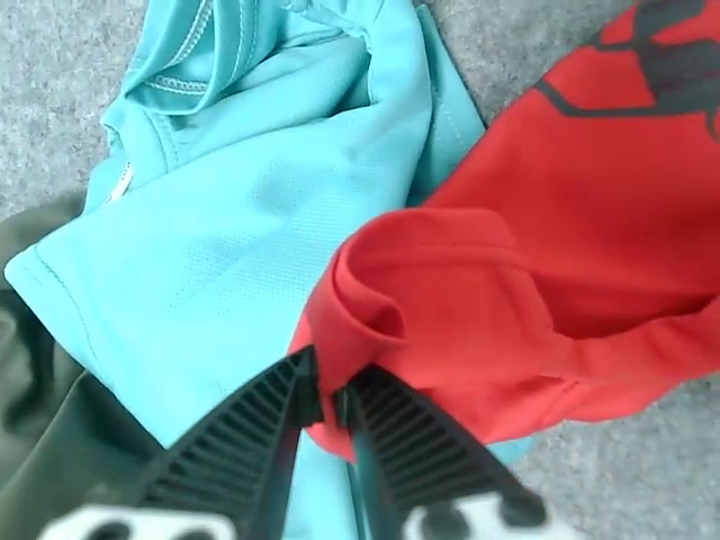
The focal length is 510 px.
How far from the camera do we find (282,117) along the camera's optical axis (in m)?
0.177

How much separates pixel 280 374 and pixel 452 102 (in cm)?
12.0

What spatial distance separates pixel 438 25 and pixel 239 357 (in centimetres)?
14.0

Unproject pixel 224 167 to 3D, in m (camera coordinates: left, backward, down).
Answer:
(0.045, -0.169, -0.035)

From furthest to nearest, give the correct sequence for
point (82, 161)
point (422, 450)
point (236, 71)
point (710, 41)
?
point (82, 161) > point (236, 71) > point (710, 41) > point (422, 450)

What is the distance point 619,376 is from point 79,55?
0.818ft

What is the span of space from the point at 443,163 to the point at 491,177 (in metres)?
0.027

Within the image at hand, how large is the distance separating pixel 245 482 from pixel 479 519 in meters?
0.038

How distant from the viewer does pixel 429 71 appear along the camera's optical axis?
172 mm

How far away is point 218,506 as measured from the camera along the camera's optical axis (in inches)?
3.13

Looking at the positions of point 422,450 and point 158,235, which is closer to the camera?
point 422,450

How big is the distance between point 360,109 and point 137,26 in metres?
0.120

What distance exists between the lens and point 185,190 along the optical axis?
0.563 feet

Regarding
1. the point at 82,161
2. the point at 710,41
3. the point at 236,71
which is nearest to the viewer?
the point at 710,41

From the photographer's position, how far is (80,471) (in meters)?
0.180

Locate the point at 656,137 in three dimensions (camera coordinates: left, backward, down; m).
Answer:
(-0.093, -0.159, -0.042)

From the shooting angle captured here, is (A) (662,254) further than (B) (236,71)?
No

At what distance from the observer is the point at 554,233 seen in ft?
0.538

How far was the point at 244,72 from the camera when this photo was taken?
18.8 centimetres

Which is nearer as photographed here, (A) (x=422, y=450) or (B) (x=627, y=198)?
(A) (x=422, y=450)

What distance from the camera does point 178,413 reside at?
18.5cm

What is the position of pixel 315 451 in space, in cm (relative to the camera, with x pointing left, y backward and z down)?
(1.6, -19.3, 6.9)

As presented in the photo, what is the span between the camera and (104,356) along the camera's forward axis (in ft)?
0.613
